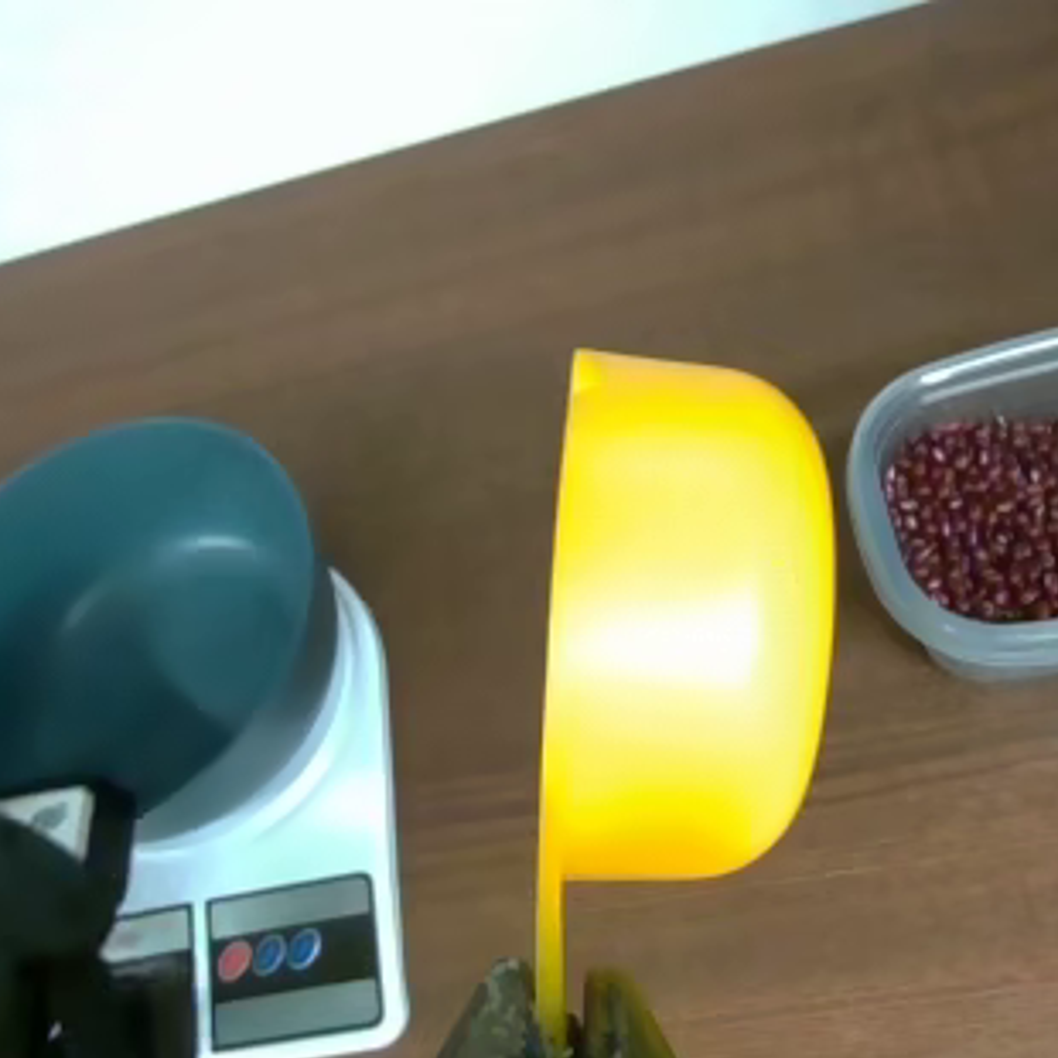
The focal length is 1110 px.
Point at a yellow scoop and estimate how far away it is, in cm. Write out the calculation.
Position in the image: (691, 568)
Edge pixels: (548, 694), (820, 712)
Apparent span = sqrt((820 - 548)^2 + (712 - 694)^2) = 273 px
Actual span: about 2.6 cm
Distance from the camera = focal length * actual span / apparent span = 1110 * 2.6 / 273 = 10.6 cm
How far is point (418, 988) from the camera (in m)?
0.417
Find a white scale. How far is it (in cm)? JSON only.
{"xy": [257, 906], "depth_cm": 42.3}
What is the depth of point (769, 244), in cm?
54.1
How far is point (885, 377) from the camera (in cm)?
49.1
